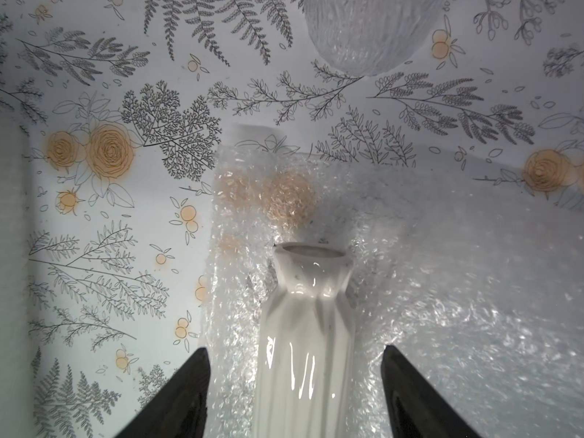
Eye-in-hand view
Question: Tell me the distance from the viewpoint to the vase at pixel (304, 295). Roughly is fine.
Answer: ~138mm.

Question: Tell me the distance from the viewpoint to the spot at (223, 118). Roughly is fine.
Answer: ~185mm.

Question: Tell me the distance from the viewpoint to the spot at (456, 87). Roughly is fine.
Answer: ~167mm.

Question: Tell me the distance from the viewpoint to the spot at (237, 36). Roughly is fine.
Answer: ~180mm.

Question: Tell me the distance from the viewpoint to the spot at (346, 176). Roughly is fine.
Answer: ~177mm.

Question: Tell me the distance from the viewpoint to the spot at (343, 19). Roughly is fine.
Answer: ~171mm.

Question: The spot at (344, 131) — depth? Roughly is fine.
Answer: ~176mm.

